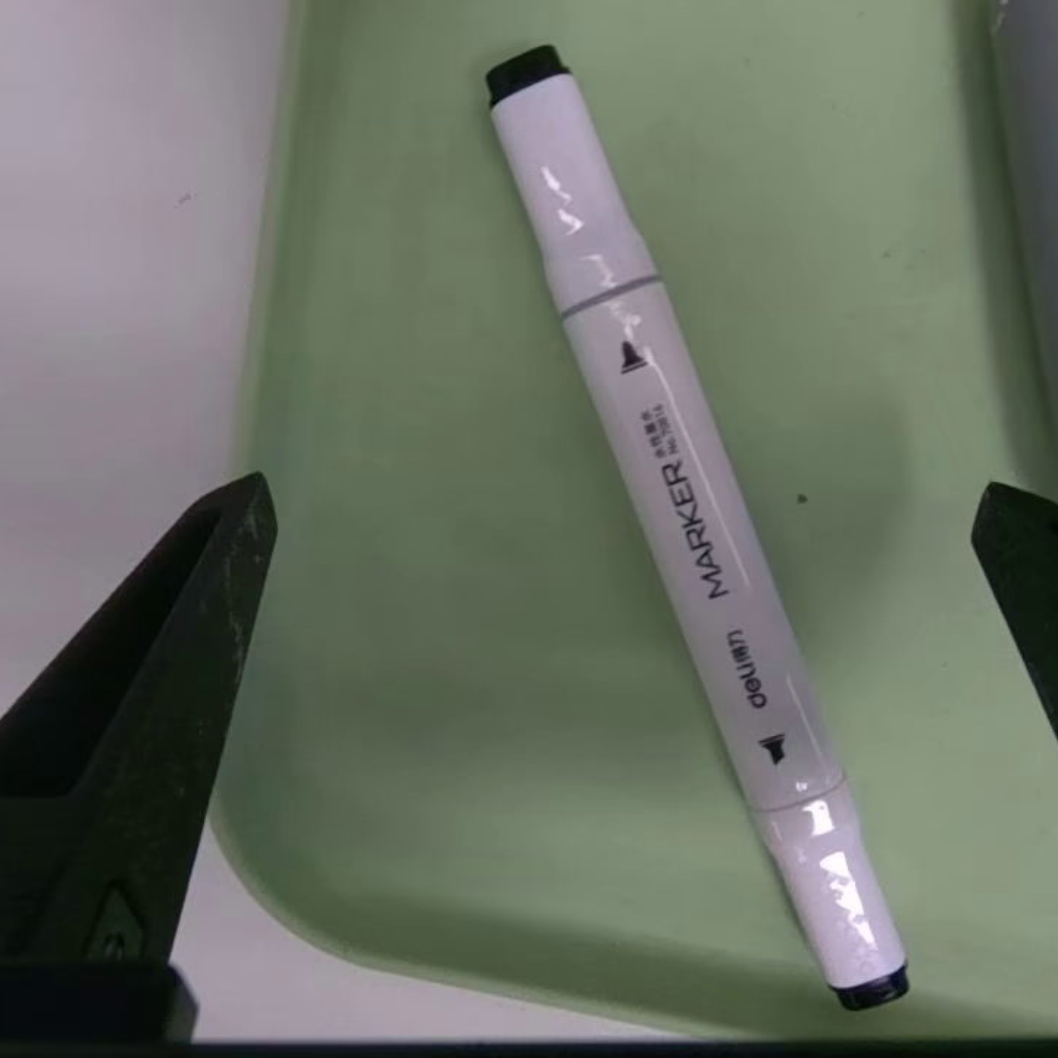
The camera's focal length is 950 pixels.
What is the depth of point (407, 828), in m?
0.164
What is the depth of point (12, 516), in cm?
16.6
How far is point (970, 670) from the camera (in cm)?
15.2
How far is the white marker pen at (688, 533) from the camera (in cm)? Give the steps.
True size ~ 1.5 cm
Edges: (652, 547), (745, 512)
Size in pixels = sqrt((745 - 652)**2 + (547 - 512)**2) = 99 px
Depth = focal length * true size / size in pixels = 950 * 1.5 / 99 = 14.4 cm
